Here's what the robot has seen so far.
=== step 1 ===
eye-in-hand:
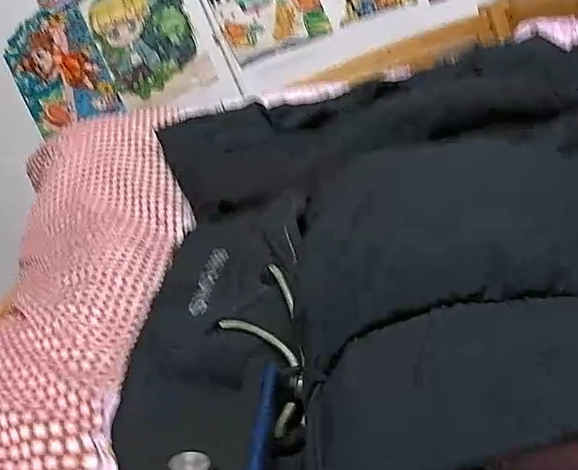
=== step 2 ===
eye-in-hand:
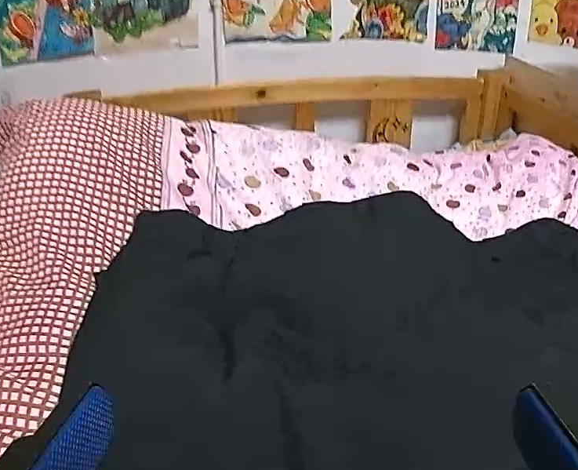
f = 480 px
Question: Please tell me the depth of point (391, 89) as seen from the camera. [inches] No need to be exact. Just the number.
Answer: 44

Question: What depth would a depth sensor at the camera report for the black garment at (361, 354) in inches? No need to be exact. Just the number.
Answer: 11

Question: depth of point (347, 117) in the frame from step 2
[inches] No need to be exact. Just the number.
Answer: 47

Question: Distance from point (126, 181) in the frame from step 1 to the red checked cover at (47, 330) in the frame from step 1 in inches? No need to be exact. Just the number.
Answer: 10

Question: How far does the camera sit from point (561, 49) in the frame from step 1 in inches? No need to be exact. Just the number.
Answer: 19

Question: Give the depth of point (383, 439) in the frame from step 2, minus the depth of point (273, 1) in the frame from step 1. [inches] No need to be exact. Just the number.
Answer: -35

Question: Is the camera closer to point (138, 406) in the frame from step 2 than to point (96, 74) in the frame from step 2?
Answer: yes

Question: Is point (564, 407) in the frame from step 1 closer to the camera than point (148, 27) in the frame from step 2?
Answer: yes

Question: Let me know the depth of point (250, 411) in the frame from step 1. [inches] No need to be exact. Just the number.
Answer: 4

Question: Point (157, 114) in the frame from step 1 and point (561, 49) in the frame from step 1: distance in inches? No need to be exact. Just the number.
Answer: 21

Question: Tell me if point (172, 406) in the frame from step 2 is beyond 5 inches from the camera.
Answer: yes

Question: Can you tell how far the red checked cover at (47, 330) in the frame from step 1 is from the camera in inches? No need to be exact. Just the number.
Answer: 12

